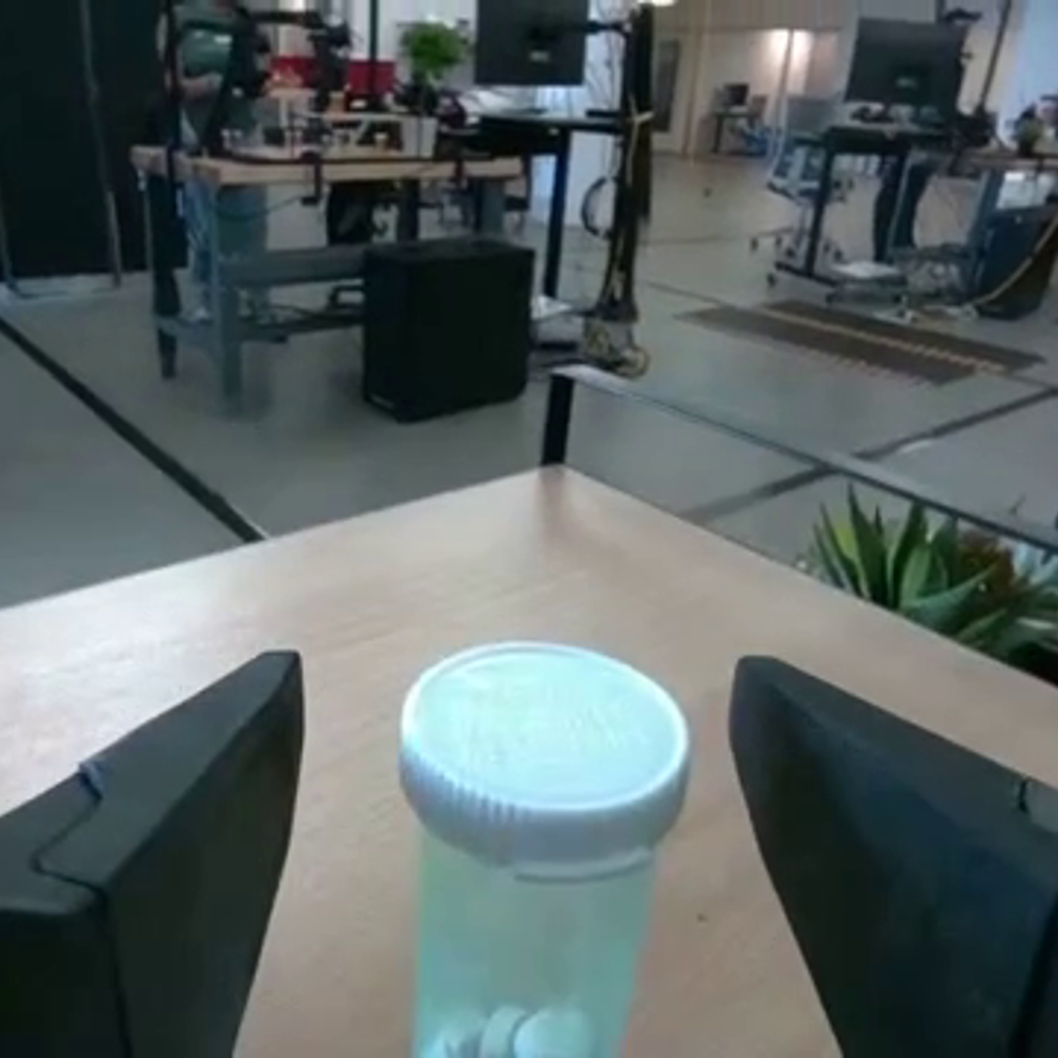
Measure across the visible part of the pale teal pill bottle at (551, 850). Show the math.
Actual size ≈ 2.1 cm
Edge pixels: (421, 850), (653, 850)
Size in the image = 653 - 421 = 232 px
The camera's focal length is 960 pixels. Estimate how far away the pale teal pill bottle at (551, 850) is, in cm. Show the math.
Distance from the camera = focal length · actual size / size in the image = 960 · 2.1 / 232 = 8.7 cm
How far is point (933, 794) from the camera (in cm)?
7.2
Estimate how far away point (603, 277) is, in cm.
410.9
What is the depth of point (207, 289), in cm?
311.0
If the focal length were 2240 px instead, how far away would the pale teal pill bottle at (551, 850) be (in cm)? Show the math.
Distance from the camera = focal length · actual size / size in the image = 2240 · 2.1 / 232 = 20.3 cm
